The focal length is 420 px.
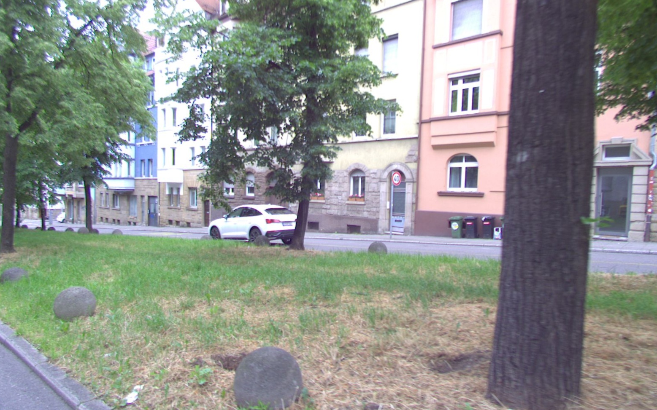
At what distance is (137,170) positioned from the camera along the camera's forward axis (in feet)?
134

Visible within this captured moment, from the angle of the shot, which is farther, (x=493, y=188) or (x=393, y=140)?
(x=393, y=140)

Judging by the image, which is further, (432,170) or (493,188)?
(432,170)

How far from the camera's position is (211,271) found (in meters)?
7.14

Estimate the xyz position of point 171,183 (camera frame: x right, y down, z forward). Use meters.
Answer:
(-13.56, -1.79, 36.31)

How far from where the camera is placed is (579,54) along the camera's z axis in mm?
2267

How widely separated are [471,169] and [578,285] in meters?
14.1

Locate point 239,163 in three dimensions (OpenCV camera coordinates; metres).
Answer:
(-2.18, -0.99, 10.33)

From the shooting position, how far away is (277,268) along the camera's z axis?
7318 millimetres

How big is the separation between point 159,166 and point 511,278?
3430 cm

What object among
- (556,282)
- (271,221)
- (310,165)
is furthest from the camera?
(271,221)

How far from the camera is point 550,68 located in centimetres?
232

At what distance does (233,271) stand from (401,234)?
1434cm

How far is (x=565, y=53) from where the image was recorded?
2.28 m

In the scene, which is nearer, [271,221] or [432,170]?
[271,221]

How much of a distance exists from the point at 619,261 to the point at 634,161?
231 inches

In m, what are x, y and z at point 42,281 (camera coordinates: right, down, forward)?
(-4.92, 1.29, 7.22)

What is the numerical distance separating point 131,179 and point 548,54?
44116 millimetres

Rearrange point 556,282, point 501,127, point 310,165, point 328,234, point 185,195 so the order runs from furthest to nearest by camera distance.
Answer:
point 185,195 > point 328,234 > point 501,127 > point 310,165 > point 556,282

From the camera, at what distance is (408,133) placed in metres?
20.3

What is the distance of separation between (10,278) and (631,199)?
17911 mm

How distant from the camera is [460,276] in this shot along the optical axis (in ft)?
20.4

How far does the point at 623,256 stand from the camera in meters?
10.9
